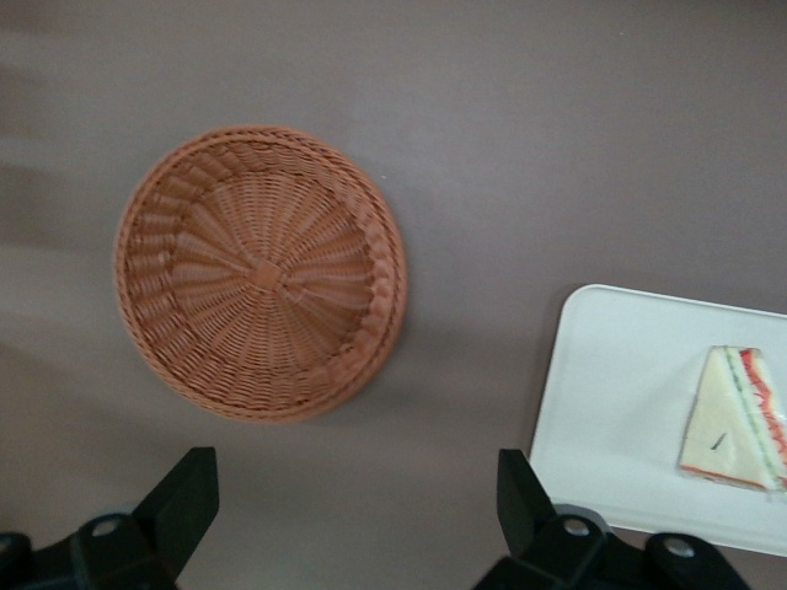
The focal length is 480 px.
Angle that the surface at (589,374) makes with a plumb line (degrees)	90°
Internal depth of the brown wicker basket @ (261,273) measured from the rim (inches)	1.9 inches
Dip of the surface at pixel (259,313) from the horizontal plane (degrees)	1°
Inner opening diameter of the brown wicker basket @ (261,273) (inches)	10.8 inches
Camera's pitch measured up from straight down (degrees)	8°
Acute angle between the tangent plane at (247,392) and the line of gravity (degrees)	35°
